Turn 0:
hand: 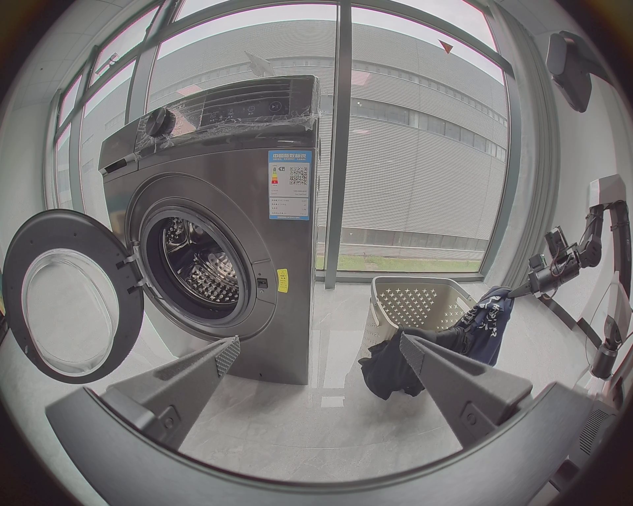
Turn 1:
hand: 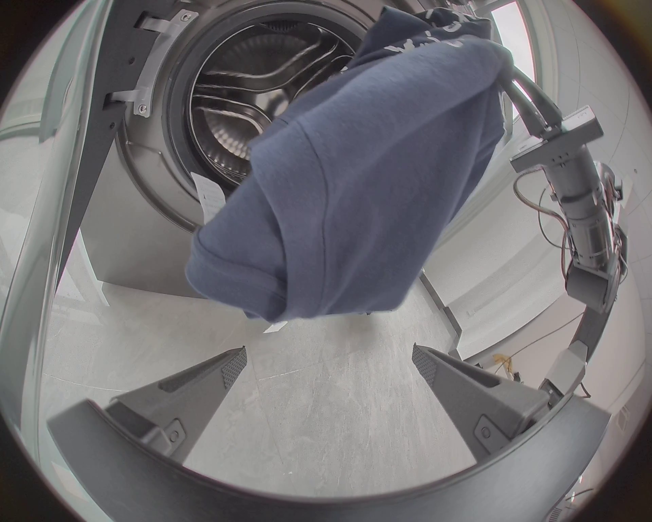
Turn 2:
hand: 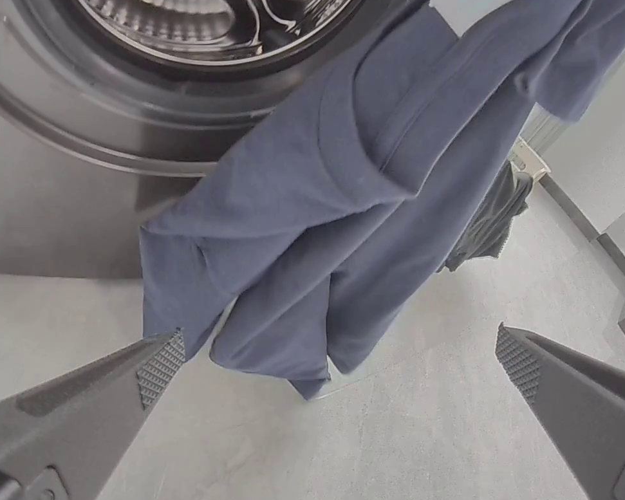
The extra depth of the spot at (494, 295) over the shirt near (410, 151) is 768 mm.
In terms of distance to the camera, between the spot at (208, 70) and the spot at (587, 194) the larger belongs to the spot at (587, 194).
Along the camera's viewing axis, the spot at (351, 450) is 478 mm out.
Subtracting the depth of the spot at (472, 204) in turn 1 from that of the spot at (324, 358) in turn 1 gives -930 mm.
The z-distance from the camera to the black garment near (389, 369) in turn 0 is 379 mm.
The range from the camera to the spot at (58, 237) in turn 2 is 331 mm.
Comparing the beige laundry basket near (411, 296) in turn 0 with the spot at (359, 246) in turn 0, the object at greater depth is the spot at (359, 246) in turn 0.
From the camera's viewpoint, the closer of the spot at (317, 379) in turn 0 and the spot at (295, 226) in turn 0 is the spot at (295, 226) in turn 0.
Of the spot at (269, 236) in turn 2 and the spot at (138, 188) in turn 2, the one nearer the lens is the spot at (269, 236) in turn 2.
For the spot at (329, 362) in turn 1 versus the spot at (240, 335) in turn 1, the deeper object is the spot at (329, 362) in turn 1.
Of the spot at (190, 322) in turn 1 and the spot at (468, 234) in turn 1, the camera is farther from the spot at (468, 234) in turn 1.
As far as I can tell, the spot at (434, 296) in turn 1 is 2088 mm from the camera.
